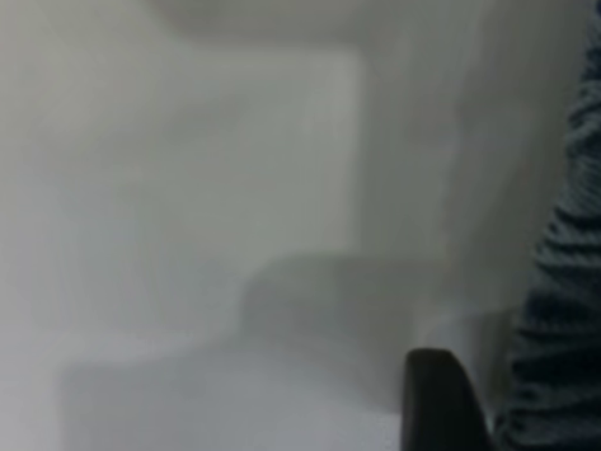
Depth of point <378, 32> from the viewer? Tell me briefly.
Looks like 108 millimetres.
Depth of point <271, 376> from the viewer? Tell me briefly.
Looks like 124 millimetres.
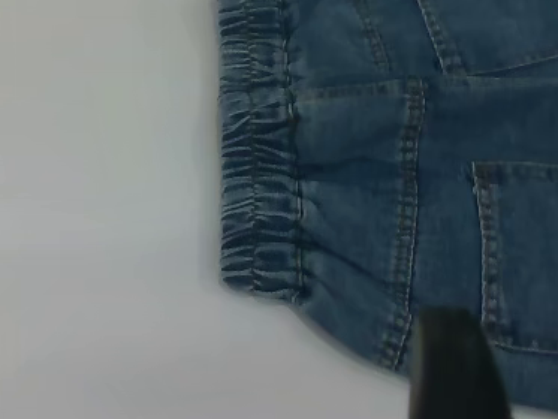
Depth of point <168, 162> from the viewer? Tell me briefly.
Looks like 541 millimetres.
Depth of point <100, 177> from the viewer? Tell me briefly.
Looks like 534 millimetres.
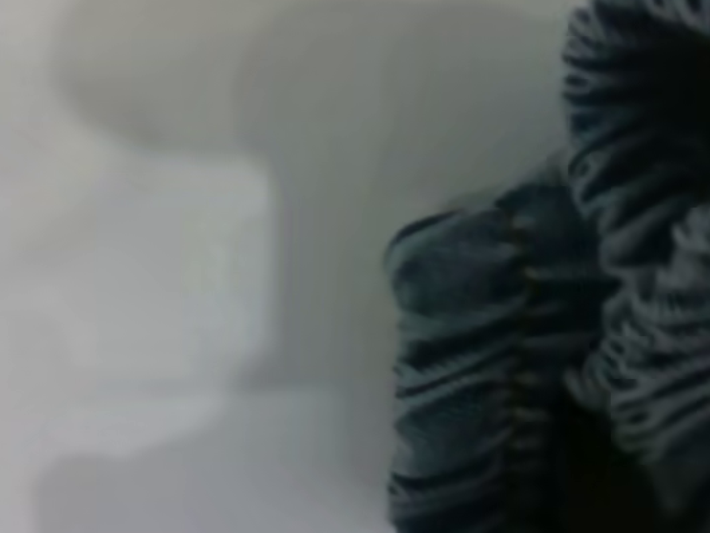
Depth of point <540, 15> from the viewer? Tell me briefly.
Looks like 139 millimetres.
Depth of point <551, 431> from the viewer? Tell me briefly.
Looks like 117 millimetres.
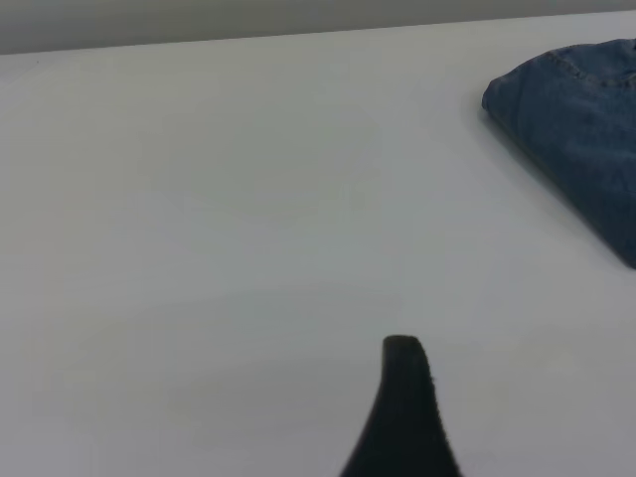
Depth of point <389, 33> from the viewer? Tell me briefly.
Looks like 736 millimetres.
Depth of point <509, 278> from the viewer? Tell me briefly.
Looks like 511 millimetres.
